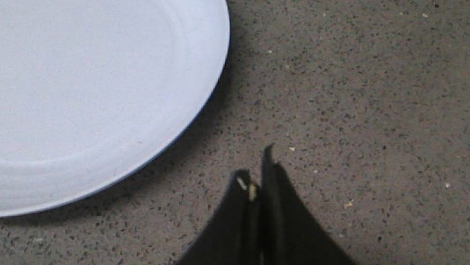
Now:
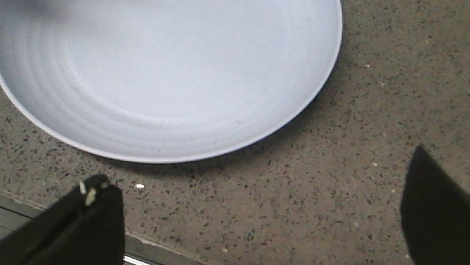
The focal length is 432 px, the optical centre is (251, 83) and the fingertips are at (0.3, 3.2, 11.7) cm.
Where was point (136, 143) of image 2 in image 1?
[25, 193]
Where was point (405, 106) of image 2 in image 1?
[313, 83]
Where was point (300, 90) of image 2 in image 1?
[199, 93]
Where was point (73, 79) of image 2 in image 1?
out of view
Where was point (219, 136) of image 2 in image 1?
[119, 162]
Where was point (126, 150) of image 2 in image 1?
[11, 204]
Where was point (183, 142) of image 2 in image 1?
[78, 179]
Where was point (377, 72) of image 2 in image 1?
[280, 56]
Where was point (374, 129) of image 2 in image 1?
[286, 114]
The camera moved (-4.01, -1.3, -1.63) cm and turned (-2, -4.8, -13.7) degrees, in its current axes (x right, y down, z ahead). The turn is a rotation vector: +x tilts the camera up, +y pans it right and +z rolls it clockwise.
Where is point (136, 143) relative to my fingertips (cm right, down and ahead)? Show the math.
Match in image 1: (25, 193)
Lens distortion: small
Corrected for the turn = (25, 193) rotated by (2, 4.8, 13.7) degrees = (54, 123)
Shift in x = 54 - 136 = -82 px
Pixels from centre = 54 - 251 = -197 px
Depth = (focal length * move right - pixels from centre * move ahead) / shift = (432 * (-4.01) - (-197) * (-1.63)) / (-82) = (-1732.32 - 321.11) / (-82) = -2053.43 / (-82) = 25.0 cm
Right of the camera = (x - centre x) * depth / focal length = (136 - 251) * 25.0 / 432 = -6.7 cm
Down from the camera = (y - centre y) * depth / focal length = (143 - 83) * 25.0 / 432 = 3.5 cm
Offset = (right, down, depth) - fingertips = (-6.7, 3.5, 25.0) - (0.3, 3.2, 11.7) = (-7.0, 0.3, 13.3) cm
Between the fingers? no
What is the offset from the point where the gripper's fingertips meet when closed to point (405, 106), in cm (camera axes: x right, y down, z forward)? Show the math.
Match in image 1: (313, 83)
Lens distortion: small
Corrected for the turn = (313, 83) rotated by (2, 4.8, 13.7) degrees = (350, 87)
Shift in x = 350 - 405 = -55 px
Pixels from centre = 350 - 251 = 99 px
Depth = (focal length * move right - pixels from centre * move ahead) / shift = (432 * (-4.01) - 99 * (-1.63)) / (-55) = (-1732.32 - (-161.37)) / (-55) = -1570.95 / (-55) = 28.6 cm
Right of the camera = (x - centre x) * depth / focal length = (405 - 251) * 28.6 / 432 = 10.2 cm
Down from the camera = (y - centre y) * depth / focal length = (106 - 83) * 28.6 / 432 = 1.5 cm
Offset = (right, down, depth) - fingertips = (10.2, 1.5, 28.6) - (0.3, 3.2, 11.7) = (9.9, -1.7, 16.9) cm
Between the fingers? no
